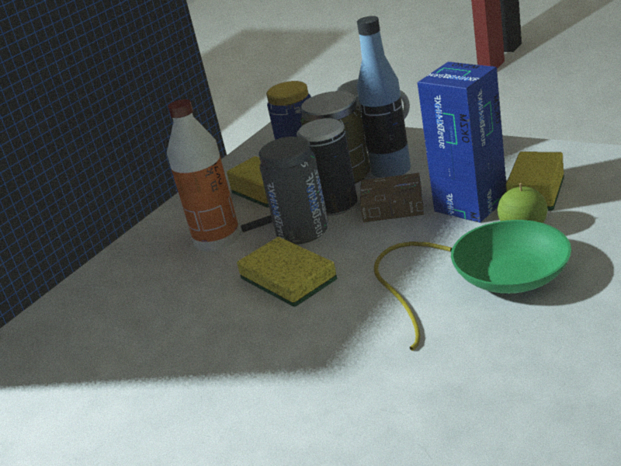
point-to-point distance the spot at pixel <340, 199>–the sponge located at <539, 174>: 10.5 in
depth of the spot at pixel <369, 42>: 47.0 in
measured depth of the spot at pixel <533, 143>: 50.9 in
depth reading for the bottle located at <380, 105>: 48.2 in
